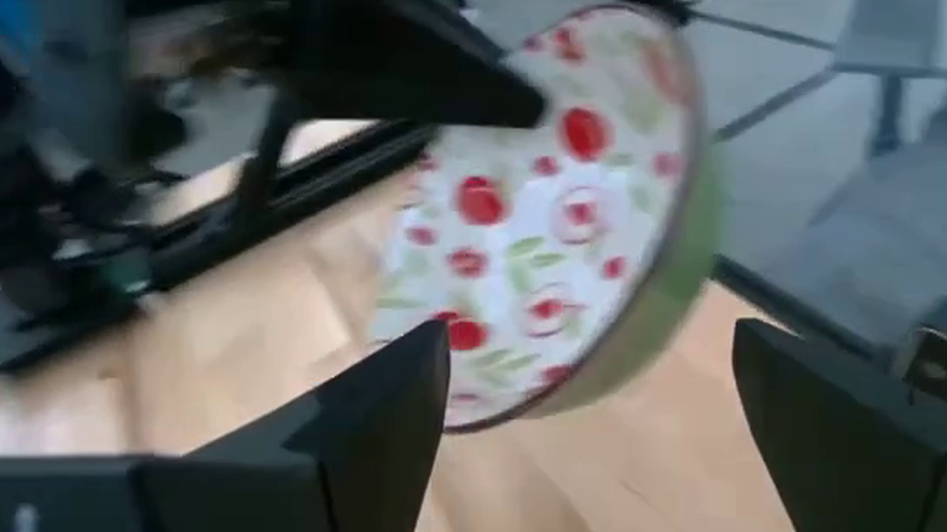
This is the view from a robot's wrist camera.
(1) Is the white red-speckled bowl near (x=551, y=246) at a distance of less than 100 mm from the tips of the gripper fingers? Format: JSON
Solution: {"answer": true}
